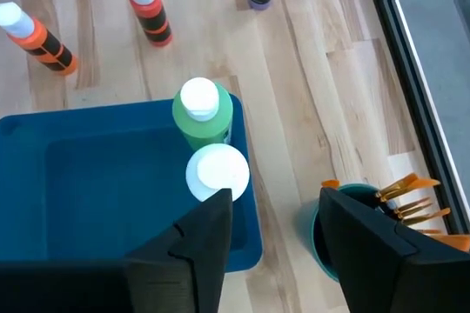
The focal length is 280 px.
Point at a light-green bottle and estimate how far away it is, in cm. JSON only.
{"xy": [203, 105], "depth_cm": 20.4}
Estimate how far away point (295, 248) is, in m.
0.350
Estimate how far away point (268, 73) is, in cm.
39.0
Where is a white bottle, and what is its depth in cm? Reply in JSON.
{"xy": [217, 170], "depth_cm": 19.6}
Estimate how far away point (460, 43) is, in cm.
143.2
